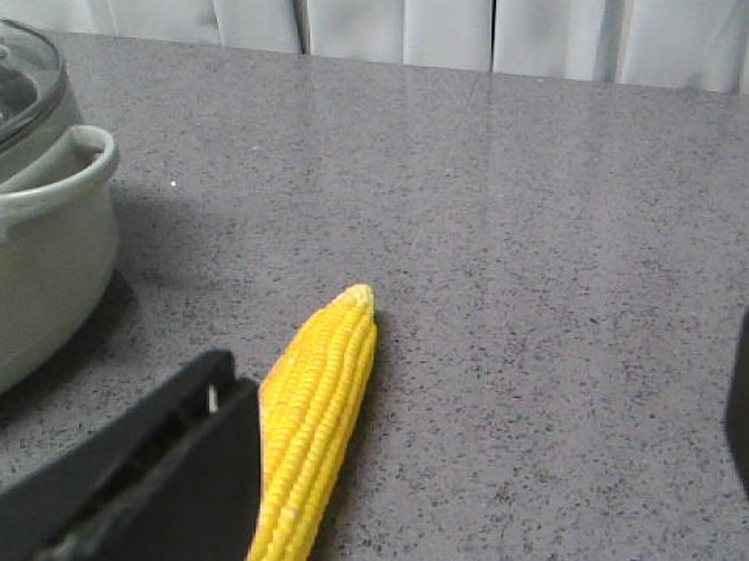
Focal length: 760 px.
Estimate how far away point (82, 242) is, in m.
0.402
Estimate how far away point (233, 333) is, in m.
0.441
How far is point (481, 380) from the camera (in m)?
0.416
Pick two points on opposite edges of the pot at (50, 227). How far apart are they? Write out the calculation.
Physical span ≈ 16.9 cm
Opposite edges: (51, 42), (51, 354)
Span in pixels = 354 - 42 = 312 px
